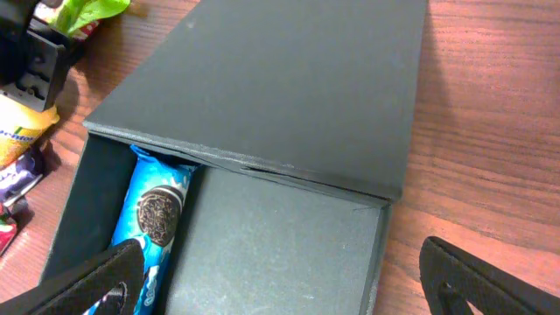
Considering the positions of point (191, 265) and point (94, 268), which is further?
point (191, 265)

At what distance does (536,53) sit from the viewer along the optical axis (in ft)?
0.623

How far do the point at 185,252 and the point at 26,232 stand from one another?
196mm

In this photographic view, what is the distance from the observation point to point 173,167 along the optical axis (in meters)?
0.217

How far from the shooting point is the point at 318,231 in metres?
0.209

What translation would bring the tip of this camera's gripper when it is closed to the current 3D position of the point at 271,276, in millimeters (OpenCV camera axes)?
(-4, 56, 117)

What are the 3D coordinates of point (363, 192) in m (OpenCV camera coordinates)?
(0.040, 0.017, 0.132)

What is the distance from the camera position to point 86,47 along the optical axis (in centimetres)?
32.2

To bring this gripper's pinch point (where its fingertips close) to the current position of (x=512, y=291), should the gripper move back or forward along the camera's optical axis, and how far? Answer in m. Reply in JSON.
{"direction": "back", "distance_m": 0.033}

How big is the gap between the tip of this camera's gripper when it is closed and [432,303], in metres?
0.049

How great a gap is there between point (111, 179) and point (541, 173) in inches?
11.43

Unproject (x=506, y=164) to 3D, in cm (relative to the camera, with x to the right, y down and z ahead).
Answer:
(14.9, 0.6, 18.3)

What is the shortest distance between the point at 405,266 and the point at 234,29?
0.723ft

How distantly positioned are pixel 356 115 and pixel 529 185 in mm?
122

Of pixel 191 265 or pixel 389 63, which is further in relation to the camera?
pixel 191 265

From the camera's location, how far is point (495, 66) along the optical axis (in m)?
0.196

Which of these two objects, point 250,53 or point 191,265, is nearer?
point 250,53

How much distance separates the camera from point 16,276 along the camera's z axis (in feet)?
0.947

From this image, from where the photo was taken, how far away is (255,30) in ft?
0.748

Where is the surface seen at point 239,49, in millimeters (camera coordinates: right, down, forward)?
(-29, -81, 216)

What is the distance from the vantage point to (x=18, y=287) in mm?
285

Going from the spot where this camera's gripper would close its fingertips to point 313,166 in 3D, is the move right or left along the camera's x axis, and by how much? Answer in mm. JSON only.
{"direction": "right", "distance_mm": 19}

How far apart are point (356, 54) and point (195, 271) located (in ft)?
0.678

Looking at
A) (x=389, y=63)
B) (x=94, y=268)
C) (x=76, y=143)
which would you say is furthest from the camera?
(x=76, y=143)

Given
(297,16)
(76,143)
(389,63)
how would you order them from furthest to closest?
(76,143), (297,16), (389,63)

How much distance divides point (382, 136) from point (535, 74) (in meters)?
0.130

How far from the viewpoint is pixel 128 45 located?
30.4 centimetres
